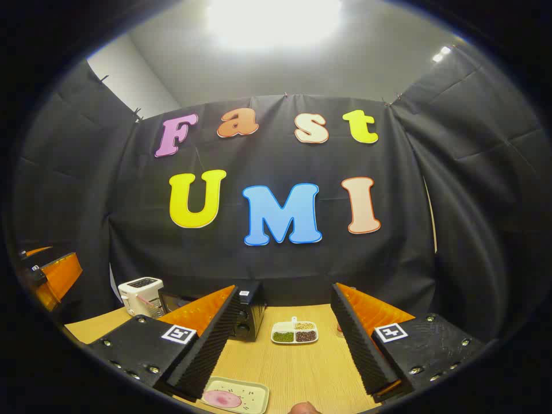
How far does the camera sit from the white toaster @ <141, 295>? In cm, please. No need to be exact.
46cm.
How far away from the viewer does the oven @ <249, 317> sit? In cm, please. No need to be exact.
43cm.
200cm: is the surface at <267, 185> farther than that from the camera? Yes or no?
No.
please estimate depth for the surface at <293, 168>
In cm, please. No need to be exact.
78cm.
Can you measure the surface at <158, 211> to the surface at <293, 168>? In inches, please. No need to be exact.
27in.
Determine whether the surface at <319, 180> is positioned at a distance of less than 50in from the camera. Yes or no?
Yes.
